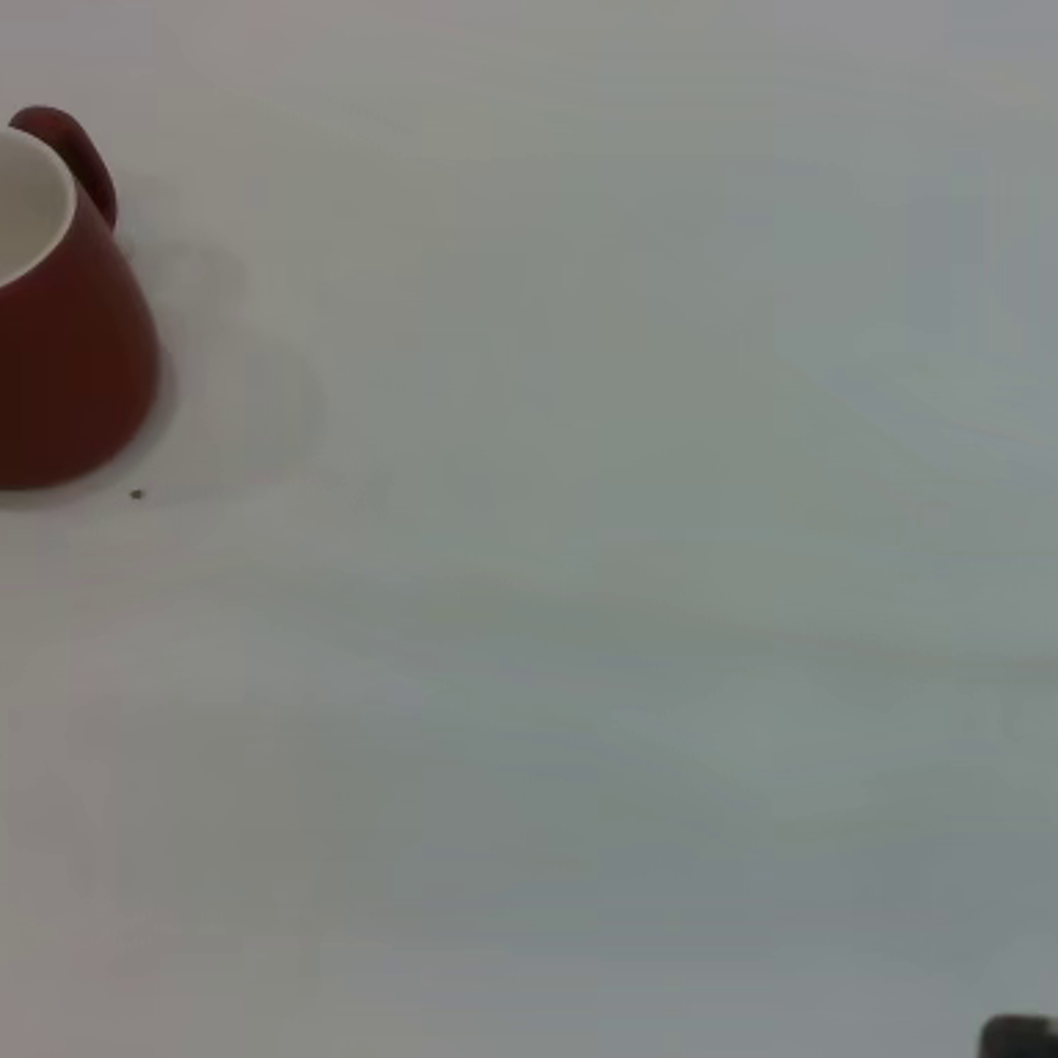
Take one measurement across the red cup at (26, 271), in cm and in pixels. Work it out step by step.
Physical size ≈ 12.2 cm
Opposite edges: (26, 111), (26, 486)
Apparent size = 486 - 111 = 375 px
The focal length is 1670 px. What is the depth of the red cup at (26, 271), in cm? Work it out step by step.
Depth = focal length * physical size / apparent size = 1670 * 12.2 / 375 = 54.3 cm
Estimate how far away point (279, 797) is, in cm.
51.1
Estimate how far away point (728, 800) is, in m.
0.515
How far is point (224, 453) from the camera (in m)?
0.574
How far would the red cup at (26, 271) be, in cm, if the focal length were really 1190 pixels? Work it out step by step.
Depth = focal length * physical size / apparent size = 1190 * 12.2 / 375 = 38.7 cm
